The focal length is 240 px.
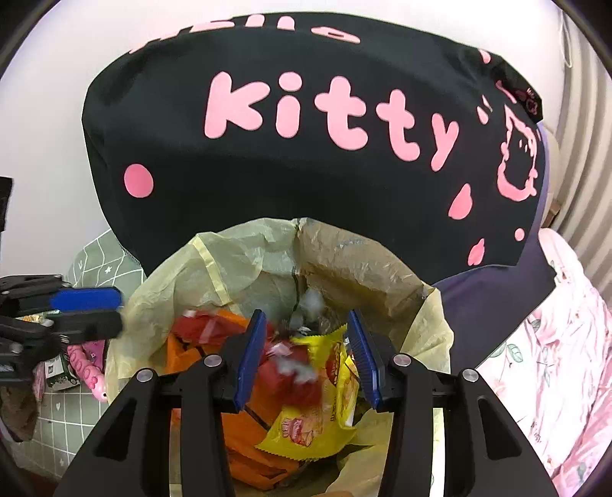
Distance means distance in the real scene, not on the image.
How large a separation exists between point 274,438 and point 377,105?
288 mm

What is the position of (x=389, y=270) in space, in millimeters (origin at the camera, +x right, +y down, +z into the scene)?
(54, 8, 148)

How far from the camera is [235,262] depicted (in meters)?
0.192

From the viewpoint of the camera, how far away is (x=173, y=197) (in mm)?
189

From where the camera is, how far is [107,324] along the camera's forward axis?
0.307 feet

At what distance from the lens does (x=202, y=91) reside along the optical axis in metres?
0.156

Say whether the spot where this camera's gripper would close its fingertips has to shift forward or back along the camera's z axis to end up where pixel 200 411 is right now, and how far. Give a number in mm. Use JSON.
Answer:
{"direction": "back", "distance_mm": 77}

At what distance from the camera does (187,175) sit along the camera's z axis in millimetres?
181

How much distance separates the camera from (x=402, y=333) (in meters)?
0.137

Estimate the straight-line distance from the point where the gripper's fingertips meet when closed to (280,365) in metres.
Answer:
0.051

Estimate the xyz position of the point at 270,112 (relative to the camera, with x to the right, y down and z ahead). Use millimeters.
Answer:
(-30, -123, 173)

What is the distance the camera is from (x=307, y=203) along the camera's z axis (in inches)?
8.41

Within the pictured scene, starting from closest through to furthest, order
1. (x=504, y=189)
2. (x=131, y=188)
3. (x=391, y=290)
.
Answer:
1. (x=391, y=290)
2. (x=131, y=188)
3. (x=504, y=189)

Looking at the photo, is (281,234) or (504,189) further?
(504,189)

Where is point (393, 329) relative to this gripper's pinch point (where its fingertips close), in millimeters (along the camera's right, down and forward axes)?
(58, 12, 18)

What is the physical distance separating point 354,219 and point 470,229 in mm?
287

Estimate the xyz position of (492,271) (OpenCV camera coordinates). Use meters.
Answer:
(0.483, 0.037, 0.477)

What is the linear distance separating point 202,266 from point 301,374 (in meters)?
0.113

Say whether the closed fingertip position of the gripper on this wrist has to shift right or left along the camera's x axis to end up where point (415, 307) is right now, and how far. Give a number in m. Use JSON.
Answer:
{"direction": "right", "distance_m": 0.067}

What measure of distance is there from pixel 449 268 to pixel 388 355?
1.349 ft

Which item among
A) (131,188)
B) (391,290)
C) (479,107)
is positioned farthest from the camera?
(479,107)

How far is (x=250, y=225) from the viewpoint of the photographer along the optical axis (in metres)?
0.188

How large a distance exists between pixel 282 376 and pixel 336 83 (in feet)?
0.814

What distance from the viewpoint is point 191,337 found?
150 mm

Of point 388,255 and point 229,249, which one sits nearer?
point 388,255

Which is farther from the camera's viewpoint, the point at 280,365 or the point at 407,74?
the point at 407,74

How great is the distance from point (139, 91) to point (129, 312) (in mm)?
209
